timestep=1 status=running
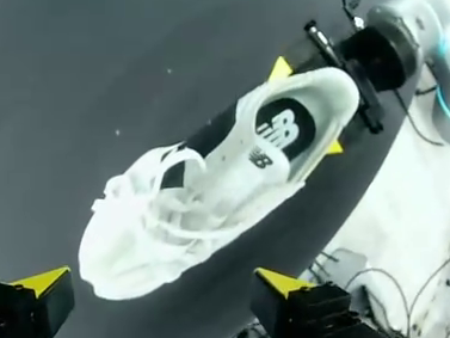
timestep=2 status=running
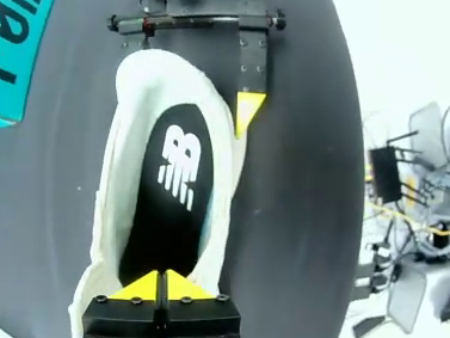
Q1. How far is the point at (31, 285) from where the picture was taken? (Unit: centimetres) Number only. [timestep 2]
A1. 23.3

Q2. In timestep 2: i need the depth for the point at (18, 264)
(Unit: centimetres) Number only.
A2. 23.8

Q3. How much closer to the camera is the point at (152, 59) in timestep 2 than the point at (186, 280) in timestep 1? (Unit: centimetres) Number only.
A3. 13.5

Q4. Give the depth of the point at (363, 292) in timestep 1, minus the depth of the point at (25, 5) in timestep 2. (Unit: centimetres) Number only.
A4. 61.1

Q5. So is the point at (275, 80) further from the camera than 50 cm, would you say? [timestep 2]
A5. no

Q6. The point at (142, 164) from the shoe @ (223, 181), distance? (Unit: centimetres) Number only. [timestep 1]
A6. 9.0

